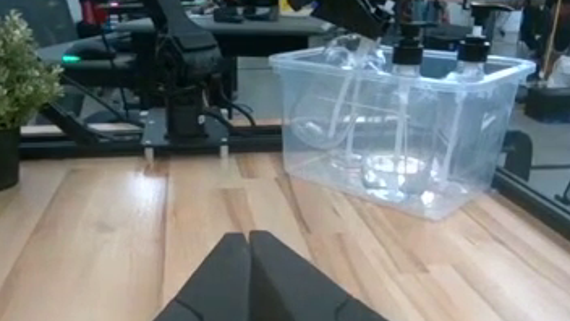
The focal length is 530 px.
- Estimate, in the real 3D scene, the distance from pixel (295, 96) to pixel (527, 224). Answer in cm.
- ~27.5 centimeters.
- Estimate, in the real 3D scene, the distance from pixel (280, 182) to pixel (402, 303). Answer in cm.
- ~27.0 centimeters.
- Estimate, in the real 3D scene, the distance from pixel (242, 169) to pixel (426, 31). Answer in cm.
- ~27.7 centimeters.
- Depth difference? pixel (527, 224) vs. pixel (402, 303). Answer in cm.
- ~15.2 centimeters.
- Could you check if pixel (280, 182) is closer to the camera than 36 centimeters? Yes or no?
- No.
